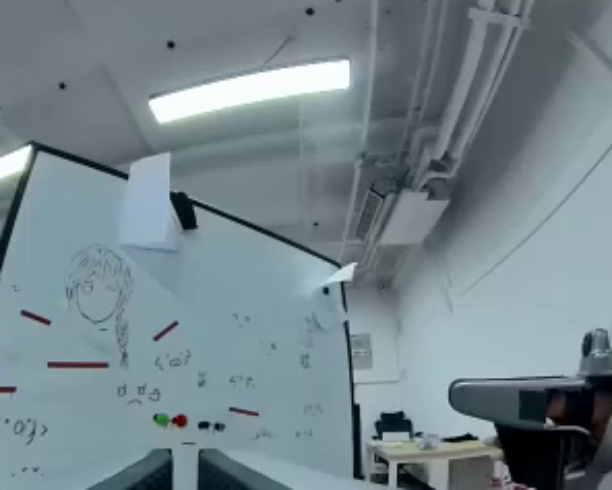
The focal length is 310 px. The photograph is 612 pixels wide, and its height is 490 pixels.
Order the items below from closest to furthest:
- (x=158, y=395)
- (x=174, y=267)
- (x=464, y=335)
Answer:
(x=158, y=395) < (x=174, y=267) < (x=464, y=335)

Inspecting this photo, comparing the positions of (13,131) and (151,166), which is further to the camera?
(13,131)

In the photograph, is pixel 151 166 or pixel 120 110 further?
pixel 120 110

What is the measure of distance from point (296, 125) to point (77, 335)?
9.249 ft

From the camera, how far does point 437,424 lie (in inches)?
135.88

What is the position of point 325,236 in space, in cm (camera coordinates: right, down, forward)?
(26.0, -11.0, 436.1)

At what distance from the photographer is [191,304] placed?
739mm

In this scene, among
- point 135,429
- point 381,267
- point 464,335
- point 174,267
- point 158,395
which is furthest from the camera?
point 381,267

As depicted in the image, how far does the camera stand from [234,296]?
86.8 cm

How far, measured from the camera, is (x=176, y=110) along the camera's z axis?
1.801 metres

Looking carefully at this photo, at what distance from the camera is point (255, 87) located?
183.2 cm

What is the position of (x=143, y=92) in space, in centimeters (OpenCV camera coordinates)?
(-130.0, -141.7, 241.9)

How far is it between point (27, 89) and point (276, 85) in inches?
89.06

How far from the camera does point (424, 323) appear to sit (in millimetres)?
4129

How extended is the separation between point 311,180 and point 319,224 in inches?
29.07

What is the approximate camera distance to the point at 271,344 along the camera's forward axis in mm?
914

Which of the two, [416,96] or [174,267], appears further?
[416,96]

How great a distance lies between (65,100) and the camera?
2211mm

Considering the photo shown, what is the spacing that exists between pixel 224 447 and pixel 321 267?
31.13 inches

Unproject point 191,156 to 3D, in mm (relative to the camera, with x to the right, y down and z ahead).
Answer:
(-1093, -933, 3013)

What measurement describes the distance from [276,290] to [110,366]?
595mm

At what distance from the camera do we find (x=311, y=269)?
1.226 m

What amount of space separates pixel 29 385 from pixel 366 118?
2545 mm
